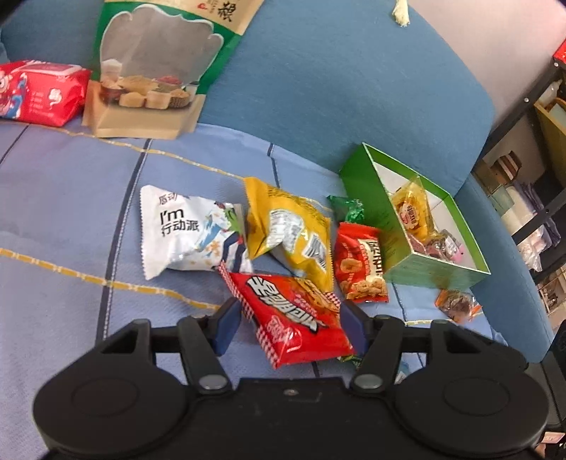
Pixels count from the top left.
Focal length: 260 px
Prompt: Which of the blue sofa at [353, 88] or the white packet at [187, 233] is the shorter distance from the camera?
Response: white packet

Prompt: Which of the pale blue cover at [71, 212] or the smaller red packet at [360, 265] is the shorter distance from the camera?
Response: pale blue cover

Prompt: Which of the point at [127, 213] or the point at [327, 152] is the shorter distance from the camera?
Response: point at [127, 213]

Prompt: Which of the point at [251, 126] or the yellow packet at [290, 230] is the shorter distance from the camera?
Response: yellow packet at [290, 230]

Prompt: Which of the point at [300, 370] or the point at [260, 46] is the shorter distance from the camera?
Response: point at [300, 370]

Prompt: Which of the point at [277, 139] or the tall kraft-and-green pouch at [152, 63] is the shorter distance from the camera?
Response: tall kraft-and-green pouch at [152, 63]

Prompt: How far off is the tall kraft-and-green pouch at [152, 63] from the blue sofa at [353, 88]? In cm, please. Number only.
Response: 27.1

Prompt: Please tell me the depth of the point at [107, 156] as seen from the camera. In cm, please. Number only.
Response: 19.9

